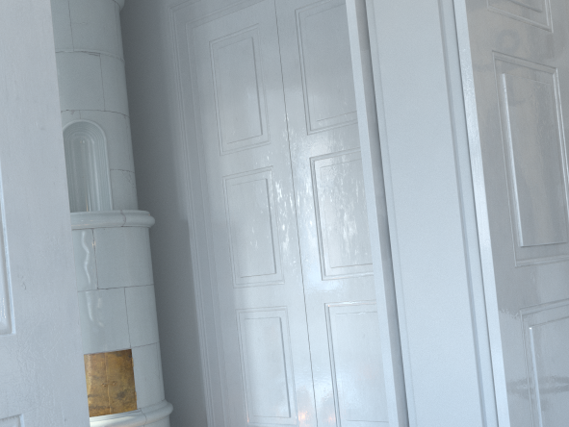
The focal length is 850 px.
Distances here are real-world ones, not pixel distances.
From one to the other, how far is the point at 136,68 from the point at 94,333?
1.71m

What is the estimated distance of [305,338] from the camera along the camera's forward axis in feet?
13.9

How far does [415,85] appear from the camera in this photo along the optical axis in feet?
7.89

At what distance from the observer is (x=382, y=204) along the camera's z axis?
8.24 ft

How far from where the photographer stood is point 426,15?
238 cm

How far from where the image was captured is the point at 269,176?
440cm

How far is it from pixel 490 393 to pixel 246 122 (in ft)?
8.31

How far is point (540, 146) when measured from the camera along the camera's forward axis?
8.29 feet

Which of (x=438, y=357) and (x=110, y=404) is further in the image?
(x=110, y=404)

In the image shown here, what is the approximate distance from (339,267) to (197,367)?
1.24 meters

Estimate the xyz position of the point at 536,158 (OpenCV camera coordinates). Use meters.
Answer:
(0.74, -0.16, 2.50)

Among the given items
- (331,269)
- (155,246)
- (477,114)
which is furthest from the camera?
(155,246)

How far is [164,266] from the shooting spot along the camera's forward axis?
16.5 ft

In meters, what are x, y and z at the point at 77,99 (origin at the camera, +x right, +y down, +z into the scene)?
(-1.06, -0.58, 4.45)

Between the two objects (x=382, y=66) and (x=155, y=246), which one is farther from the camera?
(x=155, y=246)

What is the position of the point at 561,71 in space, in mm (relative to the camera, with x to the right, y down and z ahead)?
(879, -450, 2702)

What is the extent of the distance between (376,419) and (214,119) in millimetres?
1825

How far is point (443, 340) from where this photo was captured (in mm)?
2349

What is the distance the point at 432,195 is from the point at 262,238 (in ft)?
7.00

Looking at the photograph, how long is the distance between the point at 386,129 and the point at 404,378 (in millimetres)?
725

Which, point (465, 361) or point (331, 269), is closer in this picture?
point (465, 361)

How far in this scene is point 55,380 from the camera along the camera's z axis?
48.9 inches

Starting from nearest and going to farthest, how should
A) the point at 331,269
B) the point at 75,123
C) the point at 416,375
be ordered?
the point at 416,375 < the point at 331,269 < the point at 75,123
